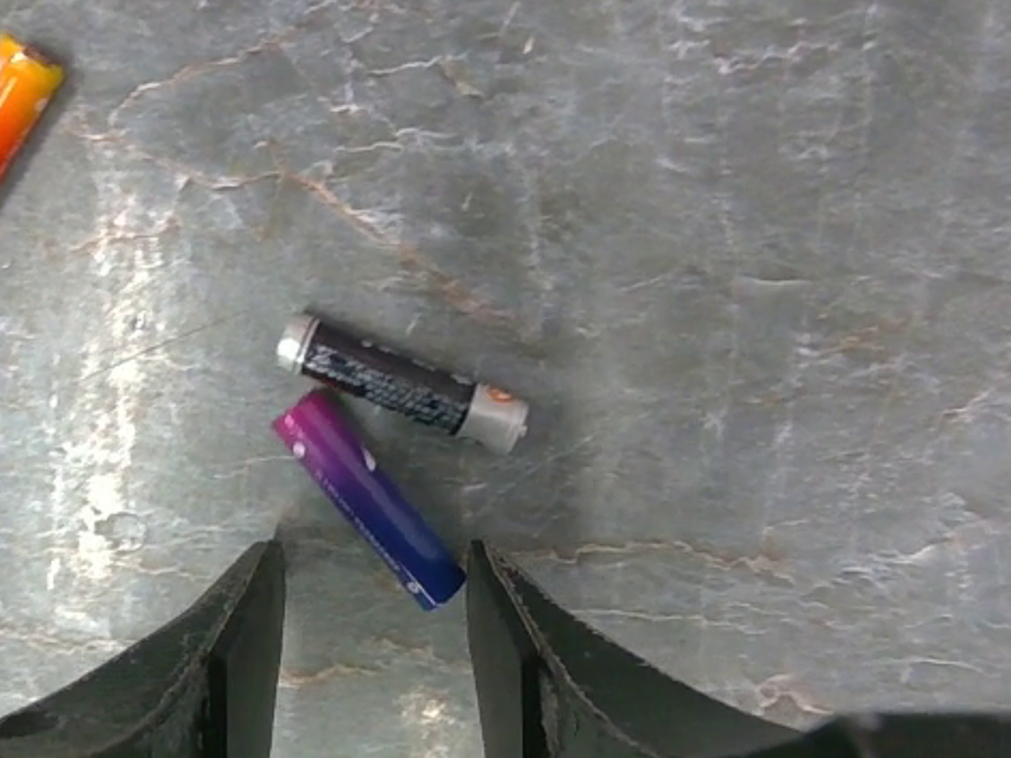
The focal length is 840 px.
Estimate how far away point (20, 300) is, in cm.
14.6
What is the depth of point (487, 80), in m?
0.13
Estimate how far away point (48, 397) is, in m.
0.15
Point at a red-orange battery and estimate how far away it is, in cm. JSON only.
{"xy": [13, 84], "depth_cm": 12.9}
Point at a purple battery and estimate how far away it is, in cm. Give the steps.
Position in the image: (318, 435)
Opposite edges: (296, 406), (449, 596)
Span in the image = sqrt((449 - 296)^2 + (596 - 406)^2) = 244 px
Actual span: about 4.2 cm
Depth = focal length * actual span / span in the image = 840 * 4.2 / 244 = 14.5 cm
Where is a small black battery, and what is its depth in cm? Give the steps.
Position in the image: (318, 350)
Opposite edges: (284, 337), (523, 431)
Span in the image = sqrt((523 - 284)^2 + (431 - 337)^2) = 257 px
Actual span: about 4.2 cm
Depth = focal length * actual span / span in the image = 840 * 4.2 / 257 = 13.7 cm
